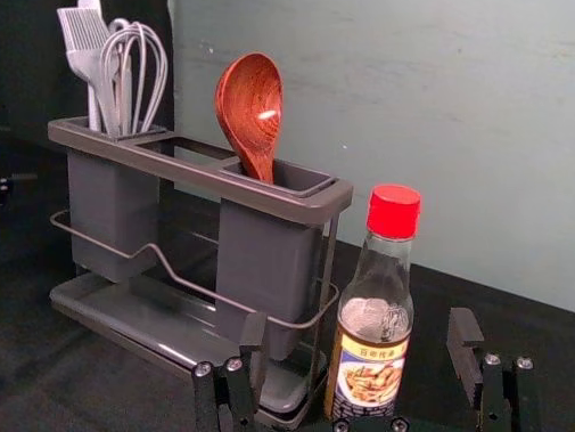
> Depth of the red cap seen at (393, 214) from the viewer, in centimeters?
Approx. 24.8 centimeters.
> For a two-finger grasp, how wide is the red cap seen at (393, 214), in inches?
Approx. 1.1 inches.
